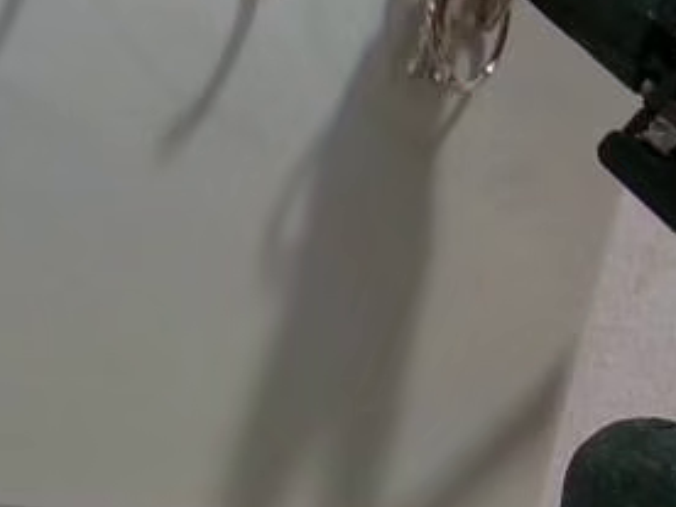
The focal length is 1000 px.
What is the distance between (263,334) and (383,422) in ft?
0.166

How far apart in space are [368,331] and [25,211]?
11.0 centimetres

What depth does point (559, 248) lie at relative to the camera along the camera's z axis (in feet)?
1.072

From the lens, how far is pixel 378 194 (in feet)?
0.999

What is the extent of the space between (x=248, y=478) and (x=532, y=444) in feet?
0.316

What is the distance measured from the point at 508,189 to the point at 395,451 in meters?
0.089

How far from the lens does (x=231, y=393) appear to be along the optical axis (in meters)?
0.302

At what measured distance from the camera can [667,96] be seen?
0.810 ft

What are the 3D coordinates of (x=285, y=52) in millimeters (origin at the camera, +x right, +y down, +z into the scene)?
(-15, -56, 289)

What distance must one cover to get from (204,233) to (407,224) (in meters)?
0.062

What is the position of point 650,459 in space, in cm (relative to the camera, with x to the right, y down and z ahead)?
(2.7, 1.8, 9.2)

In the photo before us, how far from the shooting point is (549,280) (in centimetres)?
32.8

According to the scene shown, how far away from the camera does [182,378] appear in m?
0.297

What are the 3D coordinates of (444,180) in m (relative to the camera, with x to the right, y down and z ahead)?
(0.031, -0.021, 0.310)

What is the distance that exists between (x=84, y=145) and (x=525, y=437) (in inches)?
6.74

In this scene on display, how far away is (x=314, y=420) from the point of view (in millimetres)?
313

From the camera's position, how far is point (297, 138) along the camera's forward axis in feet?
0.965

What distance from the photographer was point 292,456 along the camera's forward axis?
12.32 inches
